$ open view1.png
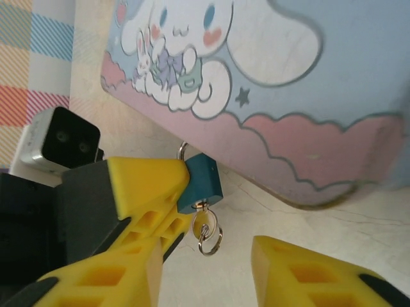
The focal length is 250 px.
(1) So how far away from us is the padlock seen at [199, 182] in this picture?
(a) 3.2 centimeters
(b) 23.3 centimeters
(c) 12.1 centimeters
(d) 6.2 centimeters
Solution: (c) 12.1 centimeters
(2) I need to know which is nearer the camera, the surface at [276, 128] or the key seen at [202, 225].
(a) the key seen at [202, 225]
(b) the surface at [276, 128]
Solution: (b) the surface at [276, 128]
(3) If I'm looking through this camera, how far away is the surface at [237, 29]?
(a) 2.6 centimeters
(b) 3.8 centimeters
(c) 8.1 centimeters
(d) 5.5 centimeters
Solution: (c) 8.1 centimeters
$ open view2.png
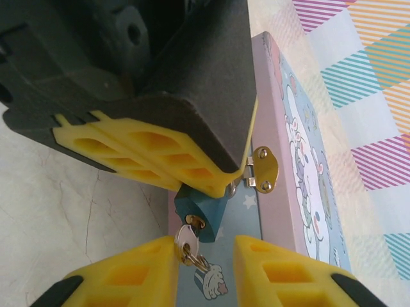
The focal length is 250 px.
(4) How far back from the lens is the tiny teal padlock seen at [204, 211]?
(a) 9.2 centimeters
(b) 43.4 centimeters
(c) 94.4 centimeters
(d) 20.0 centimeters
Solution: (a) 9.2 centimeters
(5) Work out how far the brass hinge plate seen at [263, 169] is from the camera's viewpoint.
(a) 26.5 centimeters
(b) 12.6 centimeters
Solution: (b) 12.6 centimeters
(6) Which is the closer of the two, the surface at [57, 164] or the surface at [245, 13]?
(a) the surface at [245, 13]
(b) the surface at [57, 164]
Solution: (a) the surface at [245, 13]
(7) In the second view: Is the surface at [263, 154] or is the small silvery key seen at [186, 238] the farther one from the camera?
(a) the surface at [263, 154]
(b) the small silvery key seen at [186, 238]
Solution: (a) the surface at [263, 154]
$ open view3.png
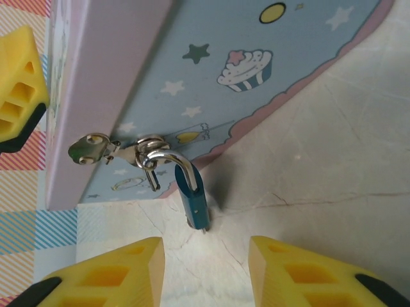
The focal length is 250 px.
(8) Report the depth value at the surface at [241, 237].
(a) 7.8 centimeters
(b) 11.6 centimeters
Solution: (b) 11.6 centimeters
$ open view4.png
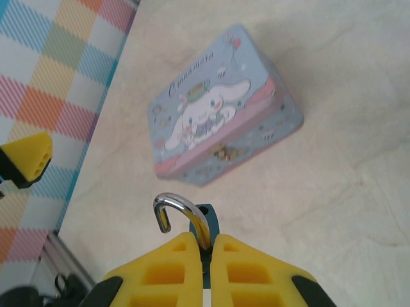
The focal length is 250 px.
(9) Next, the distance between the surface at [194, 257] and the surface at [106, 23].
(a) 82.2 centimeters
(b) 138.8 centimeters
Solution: (a) 82.2 centimeters
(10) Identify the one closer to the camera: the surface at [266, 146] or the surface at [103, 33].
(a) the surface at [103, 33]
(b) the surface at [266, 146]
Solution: (b) the surface at [266, 146]
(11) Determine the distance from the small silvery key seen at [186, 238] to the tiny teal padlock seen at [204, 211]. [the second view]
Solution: 1.1 centimeters.
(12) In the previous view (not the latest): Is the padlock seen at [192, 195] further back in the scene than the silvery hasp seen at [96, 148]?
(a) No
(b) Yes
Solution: (b) Yes
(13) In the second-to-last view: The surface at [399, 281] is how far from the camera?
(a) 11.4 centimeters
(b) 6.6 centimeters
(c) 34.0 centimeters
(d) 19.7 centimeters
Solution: (b) 6.6 centimeters
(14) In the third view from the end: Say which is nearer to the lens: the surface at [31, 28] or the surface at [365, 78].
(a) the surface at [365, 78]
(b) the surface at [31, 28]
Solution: (b) the surface at [31, 28]
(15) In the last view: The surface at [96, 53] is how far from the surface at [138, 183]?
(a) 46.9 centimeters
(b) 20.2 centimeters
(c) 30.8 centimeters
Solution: (a) 46.9 centimeters
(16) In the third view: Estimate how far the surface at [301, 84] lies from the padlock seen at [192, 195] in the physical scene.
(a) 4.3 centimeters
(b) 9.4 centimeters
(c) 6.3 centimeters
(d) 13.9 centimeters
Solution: (c) 6.3 centimeters
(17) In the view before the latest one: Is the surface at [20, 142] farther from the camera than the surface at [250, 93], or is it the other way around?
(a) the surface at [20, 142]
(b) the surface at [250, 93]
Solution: (a) the surface at [20, 142]
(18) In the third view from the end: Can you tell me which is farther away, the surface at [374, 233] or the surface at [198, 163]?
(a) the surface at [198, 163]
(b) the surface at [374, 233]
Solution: (b) the surface at [374, 233]
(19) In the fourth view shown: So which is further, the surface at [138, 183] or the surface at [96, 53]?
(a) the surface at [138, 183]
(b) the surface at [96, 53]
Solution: (b) the surface at [96, 53]
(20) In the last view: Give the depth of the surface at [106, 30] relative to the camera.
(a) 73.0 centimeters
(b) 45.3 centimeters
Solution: (a) 73.0 centimeters
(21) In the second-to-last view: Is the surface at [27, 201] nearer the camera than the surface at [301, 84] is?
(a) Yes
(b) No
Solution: (b) No
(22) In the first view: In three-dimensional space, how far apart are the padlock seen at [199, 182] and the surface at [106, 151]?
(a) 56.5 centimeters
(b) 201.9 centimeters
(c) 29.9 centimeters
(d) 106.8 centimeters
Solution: (c) 29.9 centimeters
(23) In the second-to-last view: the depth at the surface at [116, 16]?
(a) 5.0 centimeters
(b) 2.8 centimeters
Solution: (a) 5.0 centimeters
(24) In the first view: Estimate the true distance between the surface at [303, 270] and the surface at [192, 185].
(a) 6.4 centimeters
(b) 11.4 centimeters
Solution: (a) 6.4 centimeters
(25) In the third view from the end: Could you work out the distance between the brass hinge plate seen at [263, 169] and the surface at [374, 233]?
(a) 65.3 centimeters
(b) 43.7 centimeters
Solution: (b) 43.7 centimeters
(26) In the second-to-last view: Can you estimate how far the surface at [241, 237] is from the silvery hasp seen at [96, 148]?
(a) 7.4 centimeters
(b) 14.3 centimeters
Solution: (a) 7.4 centimeters
